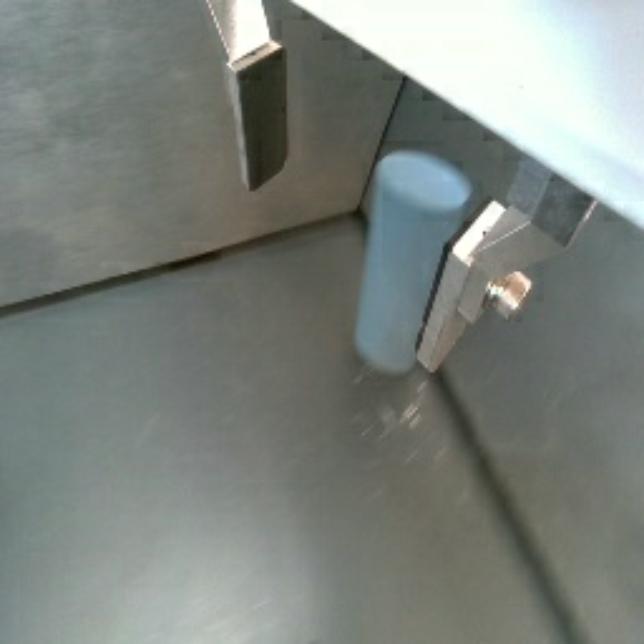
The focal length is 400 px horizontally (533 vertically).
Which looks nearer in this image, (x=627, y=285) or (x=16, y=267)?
(x=627, y=285)

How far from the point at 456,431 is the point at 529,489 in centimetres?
4.6

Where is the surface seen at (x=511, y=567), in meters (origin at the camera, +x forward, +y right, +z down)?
(0.200, 0.101, 0.093)

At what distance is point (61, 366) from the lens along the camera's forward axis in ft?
0.81

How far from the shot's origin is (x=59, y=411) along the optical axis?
0.23m

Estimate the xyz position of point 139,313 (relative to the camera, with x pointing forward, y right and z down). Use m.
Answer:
(0.269, -0.120, -0.006)

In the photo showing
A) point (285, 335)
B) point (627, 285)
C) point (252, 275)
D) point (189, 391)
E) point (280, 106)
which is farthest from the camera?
point (252, 275)

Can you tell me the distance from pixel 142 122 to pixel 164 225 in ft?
0.17

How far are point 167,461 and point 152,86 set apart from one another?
18.6 cm

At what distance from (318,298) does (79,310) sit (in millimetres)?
164

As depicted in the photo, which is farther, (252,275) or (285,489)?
(252,275)

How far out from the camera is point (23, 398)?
234 millimetres

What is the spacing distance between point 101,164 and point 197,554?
19.8 cm

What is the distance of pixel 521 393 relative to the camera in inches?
8.33

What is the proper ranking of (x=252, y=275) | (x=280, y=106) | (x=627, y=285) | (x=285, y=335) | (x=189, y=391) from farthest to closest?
(x=252, y=275), (x=285, y=335), (x=189, y=391), (x=627, y=285), (x=280, y=106)

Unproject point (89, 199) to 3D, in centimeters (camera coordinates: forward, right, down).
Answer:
(26.3, -15.1, -6.3)

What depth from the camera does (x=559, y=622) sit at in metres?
0.19

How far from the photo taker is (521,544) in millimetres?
203

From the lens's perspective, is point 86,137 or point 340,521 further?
point 86,137

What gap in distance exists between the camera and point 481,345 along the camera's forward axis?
23.1cm

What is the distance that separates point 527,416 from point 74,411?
256mm

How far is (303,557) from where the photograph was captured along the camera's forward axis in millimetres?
199

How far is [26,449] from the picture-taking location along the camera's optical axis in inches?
8.64
